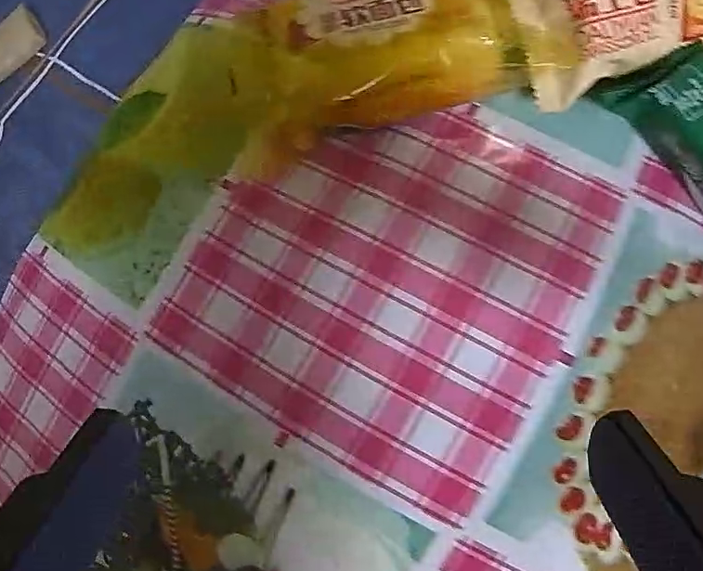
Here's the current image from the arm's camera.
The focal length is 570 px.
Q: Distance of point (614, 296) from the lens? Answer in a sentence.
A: The distance between the lens and point (614, 296) is 16.6 centimeters.
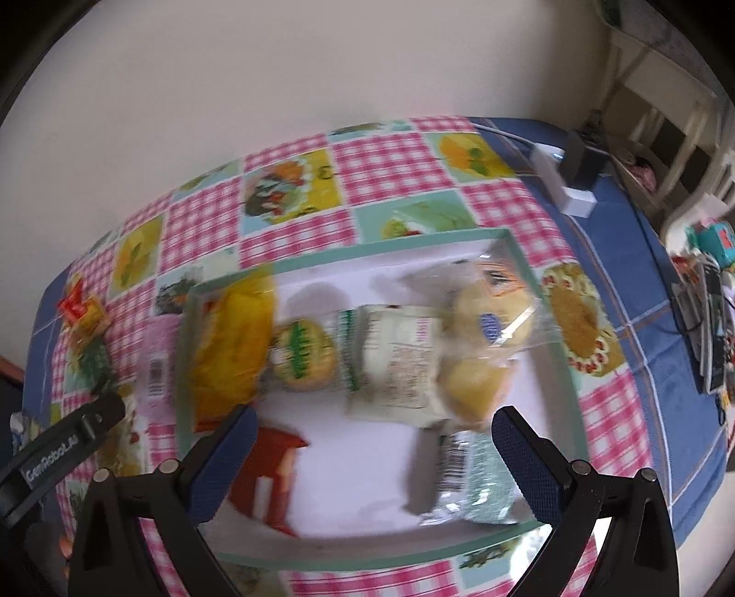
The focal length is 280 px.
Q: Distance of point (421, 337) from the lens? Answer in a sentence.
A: The distance between the lens and point (421, 337) is 19.2 centimeters.
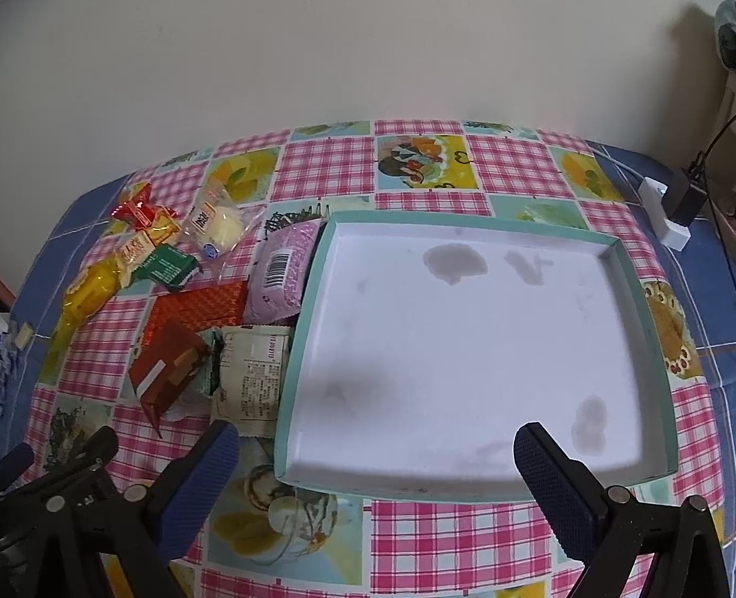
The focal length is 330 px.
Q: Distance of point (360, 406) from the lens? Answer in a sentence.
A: The distance between the lens and point (360, 406) is 22.4 centimeters.
